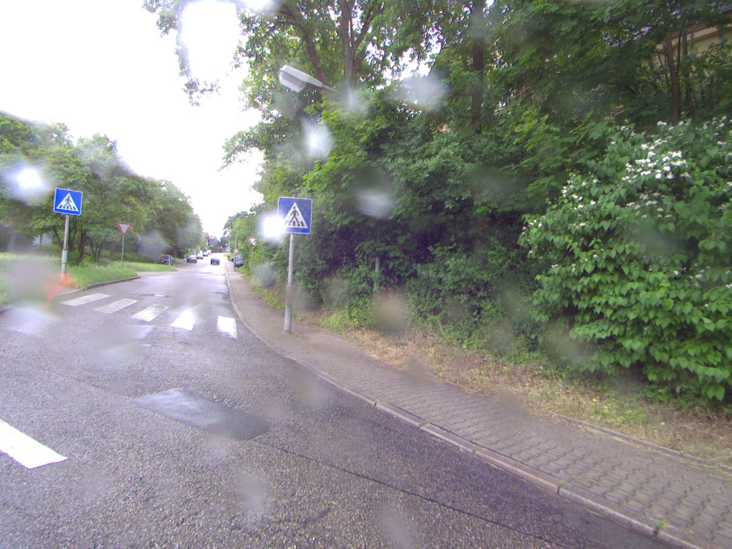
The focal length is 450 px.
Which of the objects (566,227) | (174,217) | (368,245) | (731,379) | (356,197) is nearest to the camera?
(731,379)

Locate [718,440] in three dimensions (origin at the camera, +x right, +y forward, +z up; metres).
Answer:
(3.85, 5.11, -1.75)

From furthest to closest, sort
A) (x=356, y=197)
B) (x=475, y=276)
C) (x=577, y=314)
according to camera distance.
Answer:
(x=356, y=197), (x=475, y=276), (x=577, y=314)

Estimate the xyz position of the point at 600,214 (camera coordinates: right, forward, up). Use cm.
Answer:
(301, 601, 74)

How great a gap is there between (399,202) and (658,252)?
14.9ft

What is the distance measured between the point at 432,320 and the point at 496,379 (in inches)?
94.8

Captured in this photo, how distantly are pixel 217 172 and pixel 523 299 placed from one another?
26.2 m

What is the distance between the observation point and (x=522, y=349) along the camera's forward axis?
790 centimetres

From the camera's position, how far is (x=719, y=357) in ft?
17.5

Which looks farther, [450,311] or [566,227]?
[450,311]

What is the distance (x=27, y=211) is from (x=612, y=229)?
823 inches

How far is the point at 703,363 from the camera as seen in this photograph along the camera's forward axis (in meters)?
5.40

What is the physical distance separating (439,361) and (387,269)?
396 cm

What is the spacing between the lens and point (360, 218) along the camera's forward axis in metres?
10.3

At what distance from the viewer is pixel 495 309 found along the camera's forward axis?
838cm

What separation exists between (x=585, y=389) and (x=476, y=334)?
2177 mm

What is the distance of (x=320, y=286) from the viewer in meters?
13.5

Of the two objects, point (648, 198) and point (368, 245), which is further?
point (368, 245)

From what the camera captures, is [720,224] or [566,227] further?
[566,227]

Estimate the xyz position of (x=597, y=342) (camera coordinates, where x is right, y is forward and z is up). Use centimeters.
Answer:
(310, 622, -88)

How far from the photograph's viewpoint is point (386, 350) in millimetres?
8874

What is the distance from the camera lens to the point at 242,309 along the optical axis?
15306 mm

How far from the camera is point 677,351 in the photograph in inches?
221
